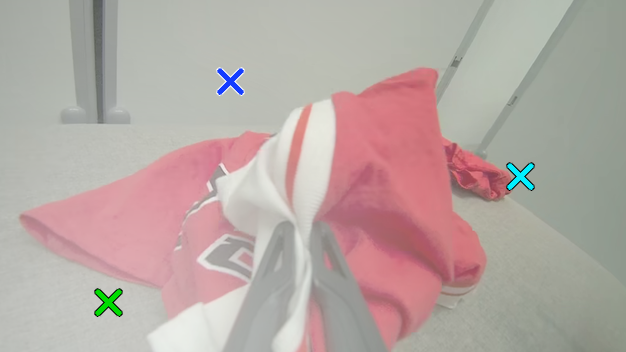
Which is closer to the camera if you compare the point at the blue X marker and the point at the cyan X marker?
the point at the blue X marker

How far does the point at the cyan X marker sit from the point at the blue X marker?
about 0.810 m

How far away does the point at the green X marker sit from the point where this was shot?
about 0.140 m

